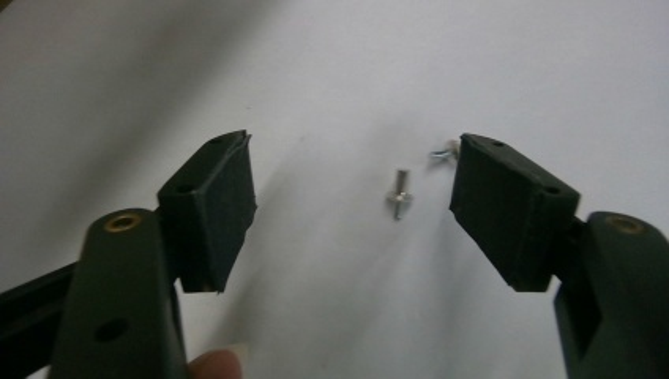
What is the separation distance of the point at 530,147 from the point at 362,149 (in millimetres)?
65

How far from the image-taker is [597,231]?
0.228 feet

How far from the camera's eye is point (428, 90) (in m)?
0.132

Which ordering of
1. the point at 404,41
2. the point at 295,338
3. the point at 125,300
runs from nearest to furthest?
the point at 125,300
the point at 295,338
the point at 404,41

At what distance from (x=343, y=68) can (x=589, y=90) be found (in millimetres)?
98

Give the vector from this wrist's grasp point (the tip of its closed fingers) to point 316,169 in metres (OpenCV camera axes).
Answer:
(-0.011, -0.003, 0.018)

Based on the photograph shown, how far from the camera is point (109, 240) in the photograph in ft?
0.223

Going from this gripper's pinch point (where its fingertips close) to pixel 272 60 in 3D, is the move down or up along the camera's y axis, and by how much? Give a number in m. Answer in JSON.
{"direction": "up", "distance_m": 0.045}

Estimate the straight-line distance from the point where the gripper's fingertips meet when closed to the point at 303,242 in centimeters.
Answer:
3.1

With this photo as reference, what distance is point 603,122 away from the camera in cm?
13.3

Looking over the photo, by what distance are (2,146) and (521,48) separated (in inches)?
7.88

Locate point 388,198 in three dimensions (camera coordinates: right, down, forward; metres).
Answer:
(0.020, 0.003, 0.124)

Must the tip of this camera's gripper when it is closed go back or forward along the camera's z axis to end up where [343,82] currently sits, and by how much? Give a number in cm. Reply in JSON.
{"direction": "forward", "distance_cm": 2.4}

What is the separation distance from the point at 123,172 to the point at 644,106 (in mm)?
201

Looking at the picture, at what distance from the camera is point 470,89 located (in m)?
0.133

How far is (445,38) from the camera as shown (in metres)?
0.136

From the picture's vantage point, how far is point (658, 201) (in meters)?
0.128

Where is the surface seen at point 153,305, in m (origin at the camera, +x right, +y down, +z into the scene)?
(-0.029, 0.019, 0.055)

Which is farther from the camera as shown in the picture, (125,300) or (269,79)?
(269,79)

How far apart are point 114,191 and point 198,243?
0.067m

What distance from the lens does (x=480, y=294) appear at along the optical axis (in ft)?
0.393

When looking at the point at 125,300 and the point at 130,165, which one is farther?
the point at 130,165

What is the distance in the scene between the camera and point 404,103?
0.131 m

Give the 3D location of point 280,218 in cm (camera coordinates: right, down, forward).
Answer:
(-1.9, 1.0, 12.2)

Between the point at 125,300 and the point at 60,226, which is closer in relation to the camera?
the point at 125,300

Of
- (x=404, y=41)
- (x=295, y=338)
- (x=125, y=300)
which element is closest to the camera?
(x=125, y=300)

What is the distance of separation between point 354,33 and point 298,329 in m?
0.113
